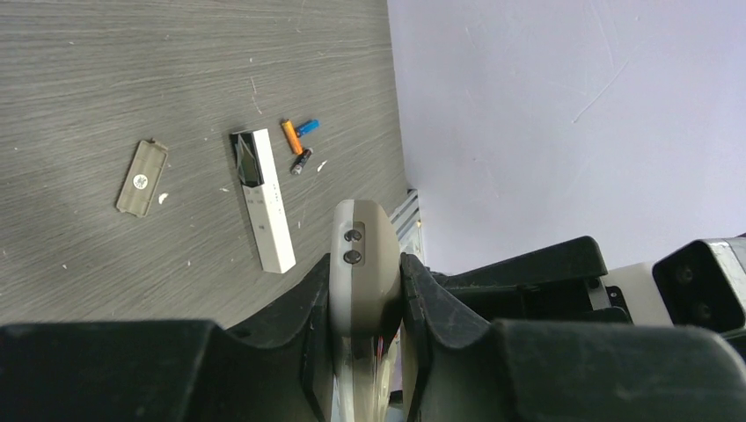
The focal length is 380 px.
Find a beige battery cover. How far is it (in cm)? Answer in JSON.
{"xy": [142, 177], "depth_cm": 29.1}
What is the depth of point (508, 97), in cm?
67.3
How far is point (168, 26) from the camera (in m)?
0.307
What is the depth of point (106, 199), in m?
0.271
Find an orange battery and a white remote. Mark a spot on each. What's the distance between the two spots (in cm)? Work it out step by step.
Orange battery: pixel (291, 136), depth ~ 44.0 cm
White remote: pixel (264, 198), depth ~ 37.7 cm
Difference across the image ~ 7.5 cm
Depth difference = 44.0 - 37.7 = 6.3 cm
Straight-line distance = sqrt(difference across the image**2 + depth difference**2) = sqrt(7.5**2 + 6.3**2) = 9.8 cm
